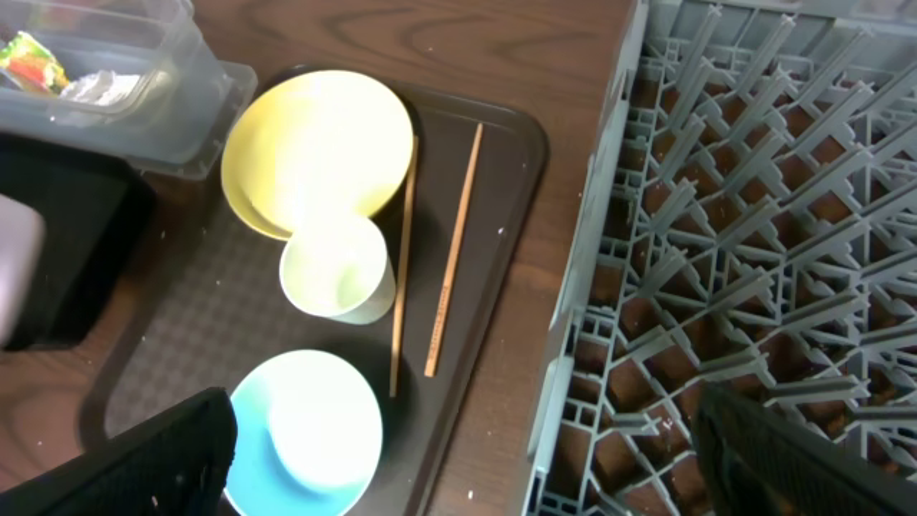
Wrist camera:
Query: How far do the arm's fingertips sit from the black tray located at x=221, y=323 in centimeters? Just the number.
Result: 37.3
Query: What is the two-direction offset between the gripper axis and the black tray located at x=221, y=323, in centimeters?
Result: left: 20.6; down: 15.1
